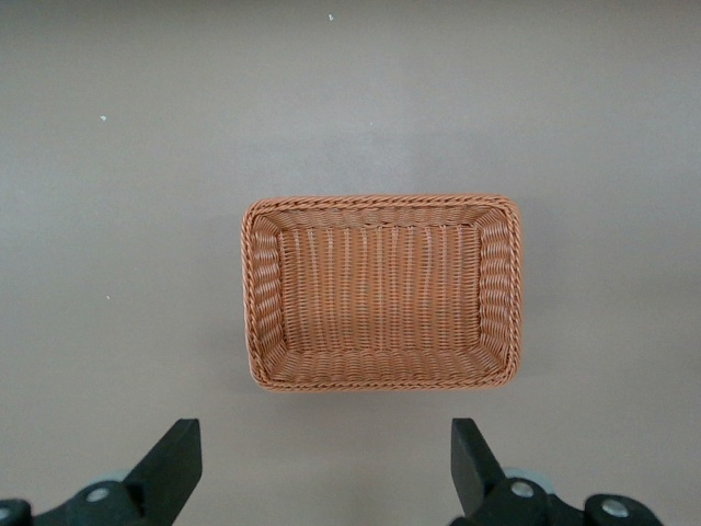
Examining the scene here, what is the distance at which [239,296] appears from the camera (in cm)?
59.1

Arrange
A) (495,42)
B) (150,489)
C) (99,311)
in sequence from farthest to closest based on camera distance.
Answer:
(99,311)
(495,42)
(150,489)

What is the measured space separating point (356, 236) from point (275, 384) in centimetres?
22.0

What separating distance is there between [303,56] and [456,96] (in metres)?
0.210

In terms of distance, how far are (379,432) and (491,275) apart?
272 mm

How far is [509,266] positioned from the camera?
525mm

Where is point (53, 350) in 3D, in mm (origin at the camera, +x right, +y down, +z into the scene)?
(-430, 118, 601)

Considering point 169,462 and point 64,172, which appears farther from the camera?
point 64,172

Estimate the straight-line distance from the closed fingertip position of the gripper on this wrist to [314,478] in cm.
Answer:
51.4

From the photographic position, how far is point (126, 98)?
1.861ft

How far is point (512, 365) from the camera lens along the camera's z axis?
0.531 m

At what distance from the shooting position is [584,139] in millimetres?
567

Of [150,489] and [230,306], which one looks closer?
[150,489]

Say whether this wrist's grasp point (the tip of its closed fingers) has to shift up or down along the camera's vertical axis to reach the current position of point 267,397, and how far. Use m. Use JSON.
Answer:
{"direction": "down", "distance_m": 0.122}

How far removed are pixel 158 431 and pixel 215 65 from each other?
0.518 metres

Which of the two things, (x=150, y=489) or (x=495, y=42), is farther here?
(x=495, y=42)

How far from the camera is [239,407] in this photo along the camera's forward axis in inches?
23.84

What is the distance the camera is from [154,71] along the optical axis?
0.564 metres

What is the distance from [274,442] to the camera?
2.001 feet

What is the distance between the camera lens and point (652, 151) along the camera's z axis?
568 mm

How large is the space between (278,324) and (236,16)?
1.356ft

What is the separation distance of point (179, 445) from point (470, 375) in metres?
0.467

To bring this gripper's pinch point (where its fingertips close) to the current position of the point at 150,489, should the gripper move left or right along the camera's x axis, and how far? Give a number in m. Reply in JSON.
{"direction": "left", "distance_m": 0.045}

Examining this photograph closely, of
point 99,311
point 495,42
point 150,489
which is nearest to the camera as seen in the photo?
point 150,489

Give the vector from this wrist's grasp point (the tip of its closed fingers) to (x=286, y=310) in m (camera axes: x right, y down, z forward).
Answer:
(-0.083, -0.003, 0.424)

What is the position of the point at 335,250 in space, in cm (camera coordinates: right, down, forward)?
(-2.5, -2.4, 58.0)

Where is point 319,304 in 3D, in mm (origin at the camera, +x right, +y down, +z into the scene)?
(-48, 50, 587)
